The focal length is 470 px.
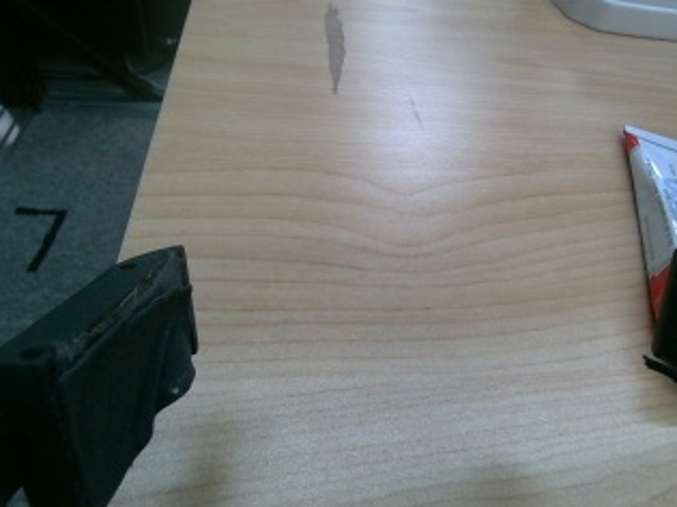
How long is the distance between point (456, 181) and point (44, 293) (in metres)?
0.835

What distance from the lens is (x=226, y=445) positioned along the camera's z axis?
0.107 m

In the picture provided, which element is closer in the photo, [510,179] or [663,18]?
[510,179]

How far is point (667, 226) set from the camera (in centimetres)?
14.7

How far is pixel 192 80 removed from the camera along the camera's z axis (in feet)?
0.660

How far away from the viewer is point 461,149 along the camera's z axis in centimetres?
18.8

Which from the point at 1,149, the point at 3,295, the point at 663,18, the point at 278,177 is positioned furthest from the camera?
the point at 1,149

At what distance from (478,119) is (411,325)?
0.115 metres

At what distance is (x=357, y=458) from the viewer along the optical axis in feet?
0.351

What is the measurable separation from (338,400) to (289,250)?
5.0 cm

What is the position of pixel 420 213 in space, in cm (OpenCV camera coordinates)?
(2.9, -1.4, 16.1)

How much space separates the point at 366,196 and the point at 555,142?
0.096 metres

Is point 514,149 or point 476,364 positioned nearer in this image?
point 476,364

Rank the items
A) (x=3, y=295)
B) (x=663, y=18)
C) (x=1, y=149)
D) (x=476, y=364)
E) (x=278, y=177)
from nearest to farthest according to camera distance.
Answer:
1. (x=476, y=364)
2. (x=278, y=177)
3. (x=663, y=18)
4. (x=3, y=295)
5. (x=1, y=149)

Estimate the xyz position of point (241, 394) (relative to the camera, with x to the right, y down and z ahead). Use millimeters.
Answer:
(-23, 34, 115)

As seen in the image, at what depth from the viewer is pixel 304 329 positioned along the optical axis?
12.8 cm

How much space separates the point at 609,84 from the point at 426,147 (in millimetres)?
130

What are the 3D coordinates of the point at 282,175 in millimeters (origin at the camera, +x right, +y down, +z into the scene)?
(-19, -28, 168)

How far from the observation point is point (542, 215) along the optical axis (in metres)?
0.166

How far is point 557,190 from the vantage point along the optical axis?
0.177 metres

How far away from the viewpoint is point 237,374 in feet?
0.388

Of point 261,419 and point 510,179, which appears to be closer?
point 261,419

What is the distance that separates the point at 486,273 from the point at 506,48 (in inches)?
6.57
